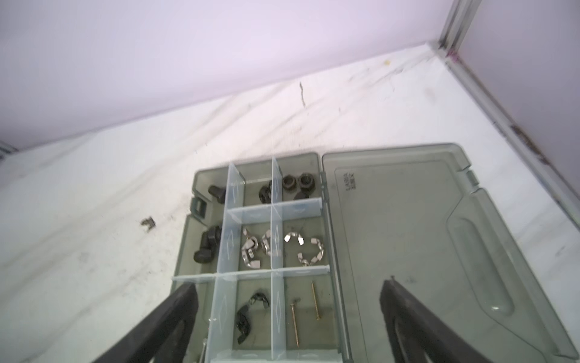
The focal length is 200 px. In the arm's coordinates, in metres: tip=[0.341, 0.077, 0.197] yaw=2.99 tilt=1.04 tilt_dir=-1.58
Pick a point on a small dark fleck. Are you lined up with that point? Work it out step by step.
Small dark fleck: at (148, 223)
Where the gripper would land if lowered straight down: (320, 303)
Gap right in the picture ≈ -0.289 m
Gap up in the picture ≈ 0.119 m
Picture right, in the arm's axes = (cos(yaw), sin(yaw)) = (cos(2.99), sin(2.99)) = (-0.989, 0.151)
Picture up, in the arm's axes = (-sin(yaw), cos(yaw)) = (-0.151, -0.989)
Move = gap right * picture right + gap up * picture up = -0.289 * (-0.989, 0.151) + 0.119 * (-0.151, -0.989) = (0.268, -0.161) m
Goal = tip + move = (0.341, 0.077) + (0.268, -0.161) = (0.609, -0.084) m
Distance to move = sqrt(0.268^2 + (-0.161)^2) = 0.313 m
Lined up (within 0.02 m)? 0.313 >= 0.02, so no
